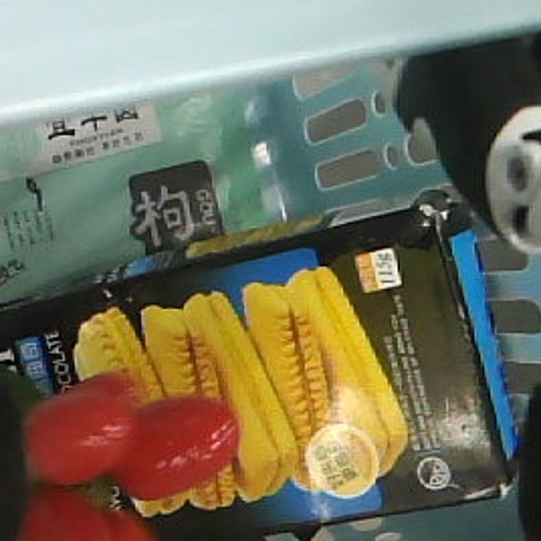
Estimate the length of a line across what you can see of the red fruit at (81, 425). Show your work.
Actual size ≈ 2.4 cm
Endpoints: (65, 392), (105, 472)
Apparent size = √((105 - 65)² + (472 - 392)²) = 89 px
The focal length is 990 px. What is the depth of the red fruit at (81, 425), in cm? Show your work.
Depth = focal length × actual size / apparent size = 990 × 2.4 / 89 = 26.7 cm
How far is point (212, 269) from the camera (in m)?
0.269
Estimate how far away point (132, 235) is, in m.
0.357
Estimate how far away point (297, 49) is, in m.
0.136
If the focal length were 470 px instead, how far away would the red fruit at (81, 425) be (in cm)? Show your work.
Depth = focal length × actual size / apparent size = 470 × 2.4 / 89 = 12.7 cm
